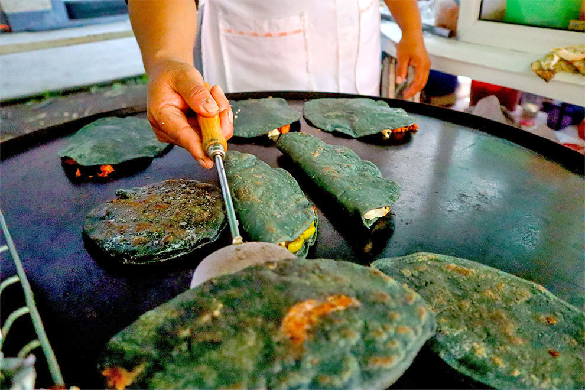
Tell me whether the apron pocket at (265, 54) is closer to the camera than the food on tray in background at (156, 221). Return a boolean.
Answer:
False
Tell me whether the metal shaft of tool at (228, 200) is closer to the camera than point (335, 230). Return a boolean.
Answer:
True
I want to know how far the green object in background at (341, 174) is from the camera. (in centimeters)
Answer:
72.0
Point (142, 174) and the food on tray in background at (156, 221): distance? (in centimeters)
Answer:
15.9
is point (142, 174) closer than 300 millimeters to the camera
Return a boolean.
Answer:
False
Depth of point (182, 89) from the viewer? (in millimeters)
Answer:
679
